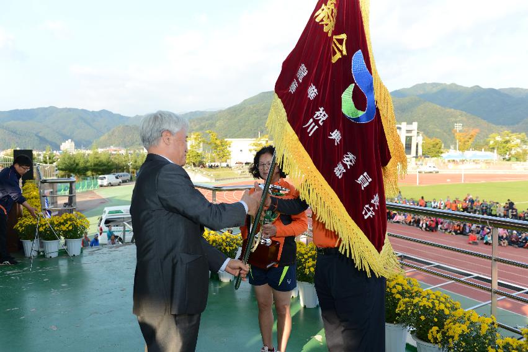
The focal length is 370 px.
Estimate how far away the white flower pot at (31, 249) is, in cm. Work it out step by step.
Endpoints: (29, 240), (29, 257)
Physical size ≈ 28.5 cm
Size in pixels = 257 − 240 = 17 px
Distance = focal length × physical size ÷ size in pixels = 370 × 28.5 ÷ 17 = 620.3 cm
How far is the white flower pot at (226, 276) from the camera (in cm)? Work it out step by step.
Endpoints: (218, 276), (233, 277)
Physical size ≈ 18.3 cm
Size in pixels = √((233 − 218)² + (277 − 276)²) = 15 px
Distance = focal length × physical size ÷ size in pixels = 370 × 18.3 ÷ 15 = 451.4 cm
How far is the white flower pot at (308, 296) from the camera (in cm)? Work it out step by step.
Endpoints: (306, 282), (310, 308)
Physical size ≈ 26.6 cm
Size in pixels = √((310 − 306)² + (308 − 282)²) = 26 px
Distance = focal length × physical size ÷ size in pixels = 370 × 26.6 ÷ 26 = 378.5 cm
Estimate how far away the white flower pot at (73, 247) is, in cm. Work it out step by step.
Endpoints: (73, 238), (73, 256)
Physical size ≈ 27.9 cm
Size in pixels = 256 − 238 = 18 px
Distance = focal length × physical size ÷ size in pixels = 370 × 27.9 ÷ 18 = 573.5 cm
